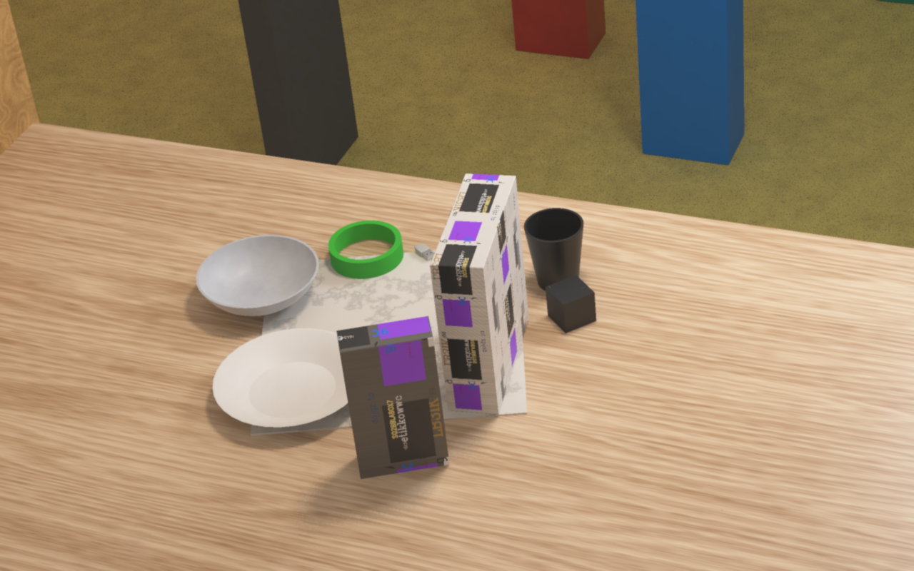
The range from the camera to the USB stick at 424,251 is 2.42 m.
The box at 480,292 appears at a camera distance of 2.07 m.
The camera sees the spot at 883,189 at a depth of 4.02 m.
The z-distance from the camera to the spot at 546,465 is 2.10 m.
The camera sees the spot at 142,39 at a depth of 4.83 m.
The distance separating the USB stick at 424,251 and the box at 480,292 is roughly 0.36 m.
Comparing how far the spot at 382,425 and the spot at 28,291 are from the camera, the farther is the spot at 28,291.
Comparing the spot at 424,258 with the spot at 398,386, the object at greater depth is the spot at 424,258.
